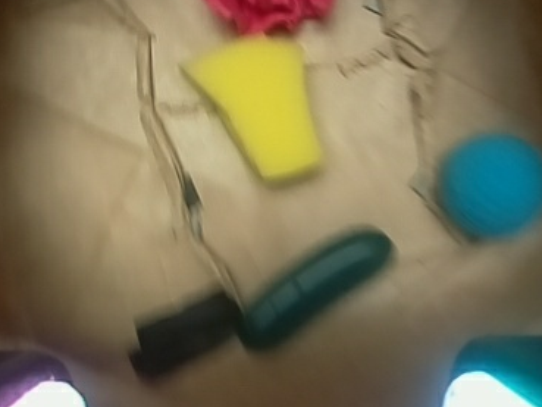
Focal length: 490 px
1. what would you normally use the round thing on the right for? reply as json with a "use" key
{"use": "playing, like throwing, rolling or catching"}
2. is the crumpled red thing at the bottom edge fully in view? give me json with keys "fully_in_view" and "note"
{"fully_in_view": false, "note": "the crumpled red thing is at the top edge, not the bottom, and it's cut off by the frame"}
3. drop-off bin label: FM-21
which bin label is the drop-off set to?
the drop-off bin label is FM-21.
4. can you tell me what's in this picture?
a blurry view of a tan, creased surface with a yellow block-like piece, a blue ball, a dark green pickle-shaped object, a black object and part of something crumpled and pinkish red.
5. What's the straight distance from the teal-blue ball near 494,185 over to the yellow sponge near 260,109? Don't use digits.
ninety-one millimetres
6. For this image, is the camera closer to the plastic pickle near 315,287 or not, when compared with the teal-blue ball near 494,185? True or false?
false
7. The point at 291,309 is how far from the plastic pickle near 315,287? Don't use digits.
fourteen millimetres
